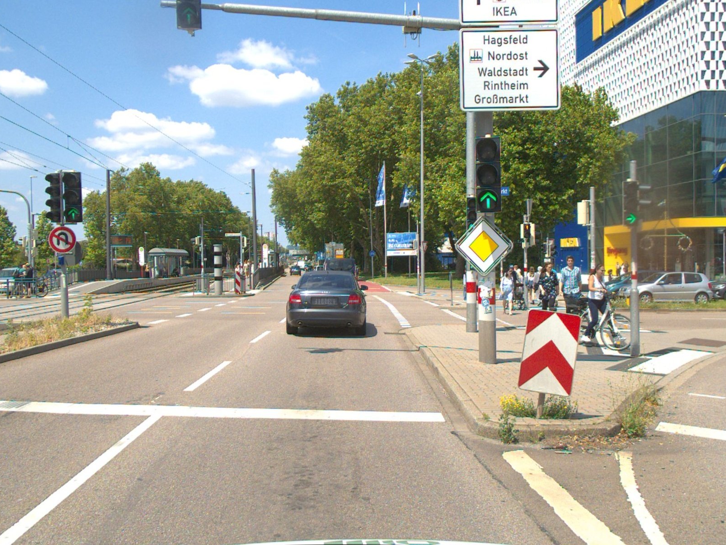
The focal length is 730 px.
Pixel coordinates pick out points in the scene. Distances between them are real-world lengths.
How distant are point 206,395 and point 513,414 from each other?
370 cm

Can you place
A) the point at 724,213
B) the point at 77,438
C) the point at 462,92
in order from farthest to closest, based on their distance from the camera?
1. the point at 724,213
2. the point at 462,92
3. the point at 77,438

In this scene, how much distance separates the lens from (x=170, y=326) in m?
18.5

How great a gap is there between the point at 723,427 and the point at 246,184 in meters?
53.9

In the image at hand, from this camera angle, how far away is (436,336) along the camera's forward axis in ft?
55.4

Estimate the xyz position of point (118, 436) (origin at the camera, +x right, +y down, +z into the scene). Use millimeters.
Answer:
(-2199, 1404, 6543)

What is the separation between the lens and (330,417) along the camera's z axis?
7671mm

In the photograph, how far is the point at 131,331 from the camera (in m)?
17.0

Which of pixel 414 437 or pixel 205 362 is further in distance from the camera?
pixel 205 362

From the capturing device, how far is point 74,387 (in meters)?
9.10

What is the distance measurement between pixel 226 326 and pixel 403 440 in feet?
41.8

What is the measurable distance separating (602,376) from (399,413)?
431 centimetres

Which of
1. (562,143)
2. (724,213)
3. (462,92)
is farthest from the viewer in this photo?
(724,213)

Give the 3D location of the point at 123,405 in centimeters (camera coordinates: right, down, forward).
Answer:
(-265, 140, 802)

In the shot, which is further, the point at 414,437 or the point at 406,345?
the point at 406,345

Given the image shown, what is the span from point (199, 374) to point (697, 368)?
8.23 metres

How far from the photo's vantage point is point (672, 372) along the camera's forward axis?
1183 centimetres

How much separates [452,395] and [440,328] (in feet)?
31.5

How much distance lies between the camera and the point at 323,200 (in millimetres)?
75126

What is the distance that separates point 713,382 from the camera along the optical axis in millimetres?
10890

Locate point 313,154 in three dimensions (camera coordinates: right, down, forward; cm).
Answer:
(-525, -1200, 7806)

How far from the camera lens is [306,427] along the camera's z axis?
280 inches

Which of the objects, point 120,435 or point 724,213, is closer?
point 120,435
